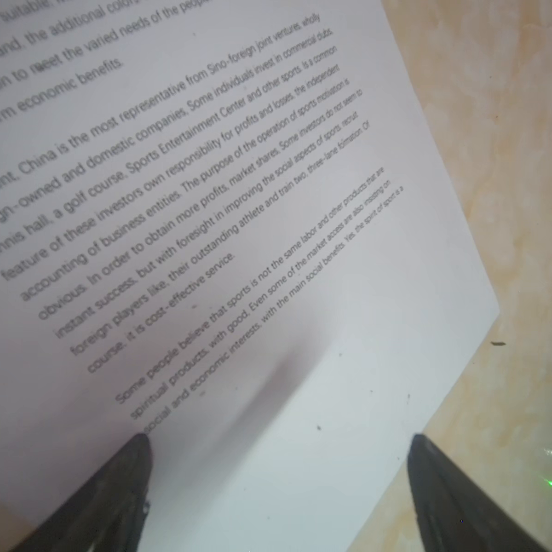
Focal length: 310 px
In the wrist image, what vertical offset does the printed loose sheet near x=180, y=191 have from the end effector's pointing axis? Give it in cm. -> up by 6.5 cm
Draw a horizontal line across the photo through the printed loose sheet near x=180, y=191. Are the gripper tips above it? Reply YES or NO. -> NO
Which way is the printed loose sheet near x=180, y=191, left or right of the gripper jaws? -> left
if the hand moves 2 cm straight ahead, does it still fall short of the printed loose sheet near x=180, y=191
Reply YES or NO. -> YES
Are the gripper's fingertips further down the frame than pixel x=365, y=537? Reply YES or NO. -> NO
